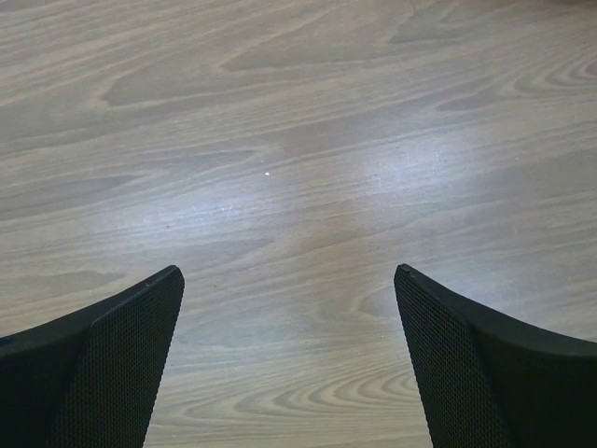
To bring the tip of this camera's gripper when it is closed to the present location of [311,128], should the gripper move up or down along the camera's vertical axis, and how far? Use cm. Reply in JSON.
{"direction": "up", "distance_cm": 9.7}

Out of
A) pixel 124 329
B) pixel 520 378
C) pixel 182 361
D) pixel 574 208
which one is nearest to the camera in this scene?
pixel 520 378

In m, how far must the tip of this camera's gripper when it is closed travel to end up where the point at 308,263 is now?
0.15

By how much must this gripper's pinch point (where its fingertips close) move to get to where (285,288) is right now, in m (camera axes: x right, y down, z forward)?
(-0.006, 0.032, 0.151)

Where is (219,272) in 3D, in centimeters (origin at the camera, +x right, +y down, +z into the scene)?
(-6.8, 3.8, 30.5)

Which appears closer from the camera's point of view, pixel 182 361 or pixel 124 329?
pixel 124 329

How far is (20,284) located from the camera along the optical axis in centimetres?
32.6

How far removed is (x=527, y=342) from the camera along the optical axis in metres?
0.07

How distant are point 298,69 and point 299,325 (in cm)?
20.5

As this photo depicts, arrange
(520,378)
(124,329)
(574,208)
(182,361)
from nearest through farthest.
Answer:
(520,378) < (124,329) < (574,208) < (182,361)

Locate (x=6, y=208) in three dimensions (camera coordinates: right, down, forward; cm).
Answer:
(-26.2, -1.5, 32.3)

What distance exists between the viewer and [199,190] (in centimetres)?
30.3

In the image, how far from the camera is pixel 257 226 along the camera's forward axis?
0.30 metres

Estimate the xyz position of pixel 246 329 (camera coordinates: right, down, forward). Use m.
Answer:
(-0.045, 0.087, 0.306)

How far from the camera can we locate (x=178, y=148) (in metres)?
0.30

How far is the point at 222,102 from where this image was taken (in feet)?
0.97

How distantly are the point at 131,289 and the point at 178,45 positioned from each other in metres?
0.25

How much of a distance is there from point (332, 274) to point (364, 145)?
0.347 feet

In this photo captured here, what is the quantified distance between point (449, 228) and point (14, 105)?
0.38m

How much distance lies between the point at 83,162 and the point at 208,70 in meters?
0.13

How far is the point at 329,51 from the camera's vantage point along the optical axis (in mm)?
285

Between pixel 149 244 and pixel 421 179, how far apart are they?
0.752 feet

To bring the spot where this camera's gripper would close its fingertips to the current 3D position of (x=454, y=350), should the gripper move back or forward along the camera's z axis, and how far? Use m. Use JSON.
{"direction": "back", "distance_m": 0.055}

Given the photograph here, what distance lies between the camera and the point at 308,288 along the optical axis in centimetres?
29.8

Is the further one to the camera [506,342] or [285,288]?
[285,288]

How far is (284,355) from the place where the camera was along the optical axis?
0.996ft

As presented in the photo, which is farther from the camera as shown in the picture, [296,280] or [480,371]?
[296,280]
